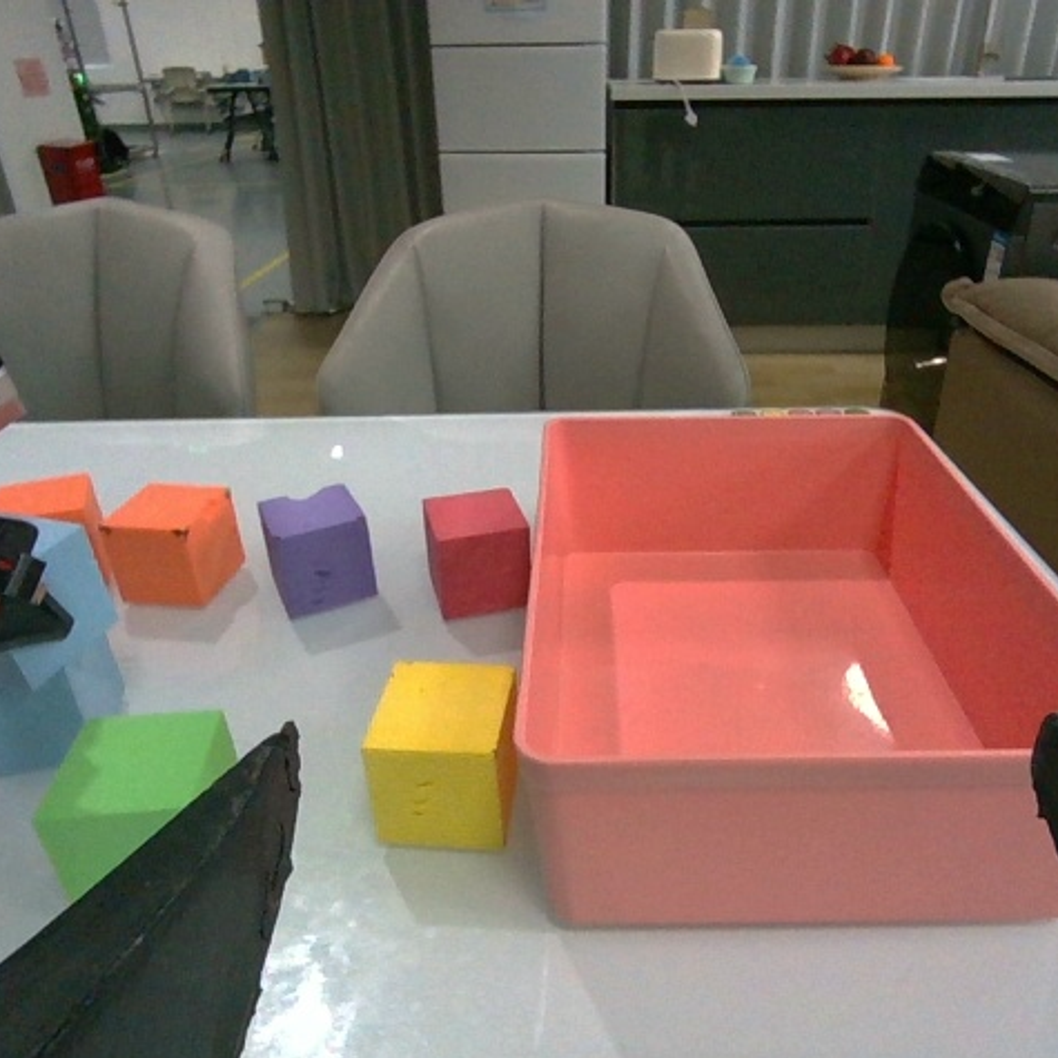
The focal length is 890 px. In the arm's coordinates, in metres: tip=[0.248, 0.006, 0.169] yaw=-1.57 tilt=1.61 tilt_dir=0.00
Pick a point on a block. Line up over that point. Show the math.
Block: at (439, 758)
Where the gripper would land: below the picture
Gap right in the picture ≈ -0.064 m
Gap up in the picture ≈ 0.217 m
Picture right, in the arm's axes = (cos(yaw), sin(yaw)) = (cos(-1.57), sin(-1.57)) = (0.001, -1.000)
Picture up, in the arm's axes = (-sin(yaw), cos(yaw)) = (1.000, 0.001)
Move = gap right × picture right + gap up × picture up = -0.064 × (0.001, -1.000) + 0.217 × (1.000, 0.001) = (0.217, 0.064) m
Goal = tip + move = (0.248, 0.006) + (0.217, 0.064) = (0.465, 0.070) m
Length of the move = √(0.217² + 0.064²) = 0.226 m
Already lined up (within 0.02 m)? 0.226 ≥ 0.02, so no
